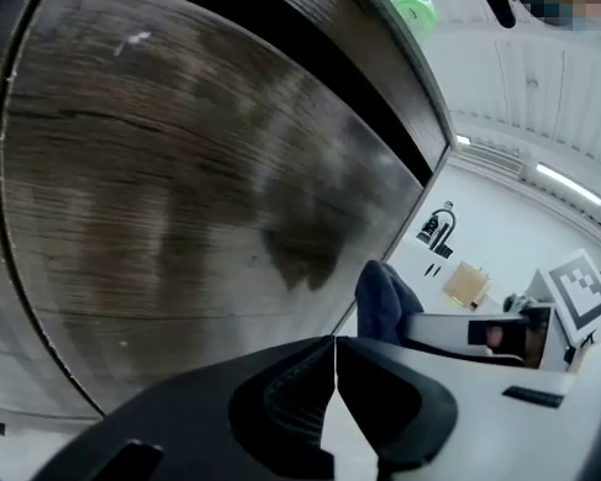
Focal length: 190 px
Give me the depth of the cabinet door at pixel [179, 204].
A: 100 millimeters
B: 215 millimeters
A
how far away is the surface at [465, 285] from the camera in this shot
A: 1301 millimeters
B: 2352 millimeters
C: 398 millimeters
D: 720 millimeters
B
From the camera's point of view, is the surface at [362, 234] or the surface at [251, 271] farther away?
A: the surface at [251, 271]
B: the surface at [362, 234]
B
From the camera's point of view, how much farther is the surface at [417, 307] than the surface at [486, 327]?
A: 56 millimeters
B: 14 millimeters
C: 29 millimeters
A
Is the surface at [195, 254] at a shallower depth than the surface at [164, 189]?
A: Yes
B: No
B
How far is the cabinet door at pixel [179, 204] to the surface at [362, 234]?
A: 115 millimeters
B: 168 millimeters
B
